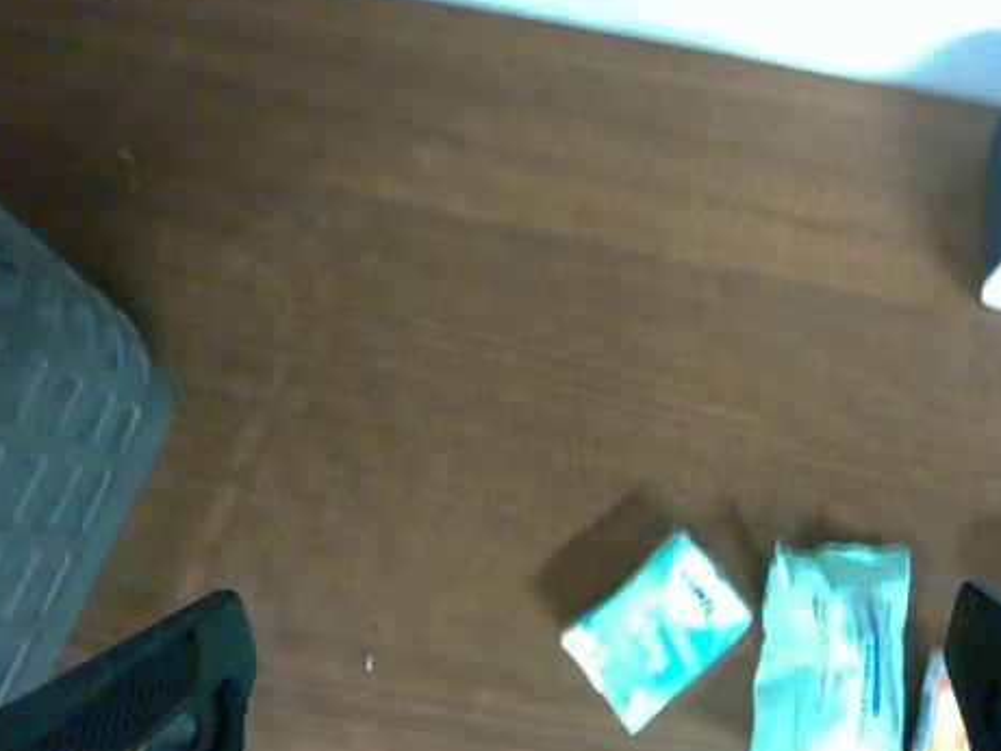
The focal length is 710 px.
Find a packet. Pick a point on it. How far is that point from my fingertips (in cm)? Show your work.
Where the fingertips would meet: pixel (597, 626), depth ≈ 9.5 cm
Packet: pixel (663, 628), depth ≈ 31.7 cm
Ahead = object depth − fingertip depth = 31.7 − 9.5 = 22.2 cm
Right of the fingertips ≈ 2.7 cm
Down from the fingertips ≈ 7.9 cm
Straight-line distance = √(ahead² + right² + down²) = √(22.2² + 2.7² + 7.9²) = 23.7 cm
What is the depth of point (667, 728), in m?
0.332
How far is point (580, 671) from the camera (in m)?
0.338
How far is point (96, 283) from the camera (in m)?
0.389
